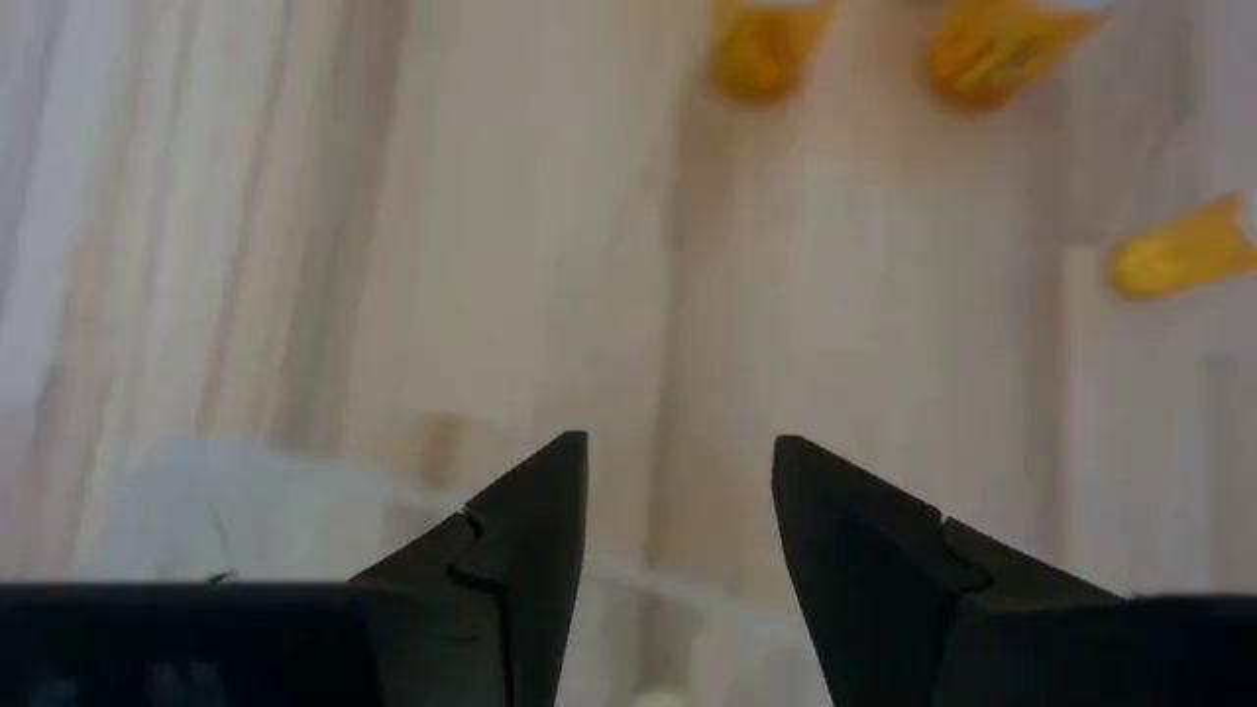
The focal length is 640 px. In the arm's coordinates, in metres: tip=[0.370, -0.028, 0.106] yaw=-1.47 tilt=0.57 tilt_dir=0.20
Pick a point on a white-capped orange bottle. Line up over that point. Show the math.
White-capped orange bottle: at (770, 71)
Going straight down, the gripper lands at: (685, 486)
Error right in the picture ≈ 0.034 m
Error up in the picture ≈ 0.144 m
Picture right, in the arm's axes = (cos(yaw), sin(yaw)) = (cos(-1.47), sin(-1.47)) = (0.101, -0.995)
Picture up, in the arm's axes = (-sin(yaw), cos(yaw)) = (0.995, 0.101)
Move = error right × picture right + error up × picture up = 0.034 × (0.101, -0.995) + 0.144 × (0.995, 0.101) = (0.147, -0.019) m
Target = tip + move = (0.370, -0.028) + (0.147, -0.019) = (0.517, -0.047) m
Length of the move = √(0.147² + (-0.019)²) = 0.148 m
Lined up already (within 0.02 m)? 0.148 ≥ 0.02, so no
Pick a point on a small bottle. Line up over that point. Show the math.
Small bottle: at (1189, 254)
Going straight down, the gripper lands at: (685, 486)
Error right in the picture ≈ 0.157 m
Error up in the picture ≈ 0.068 m
Picture right, in the arm's axes = (cos(yaw), sin(yaw)) = (cos(-1.47), sin(-1.47)) = (0.101, -0.995)
Picture up, in the arm's axes = (-sin(yaw), cos(yaw)) = (0.995, 0.101)
Move = error right × picture right + error up × picture up = 0.157 × (0.101, -0.995) + 0.068 × (0.995, 0.101) = (0.084, -0.149) m
Target = tip + move = (0.370, -0.028) + (0.084, -0.149) = (0.454, -0.177) m
Length of the move = √(0.084² + (-0.149)²) = 0.171 m
Lined up already (within 0.02 m)? 0.171 ≥ 0.02, so no
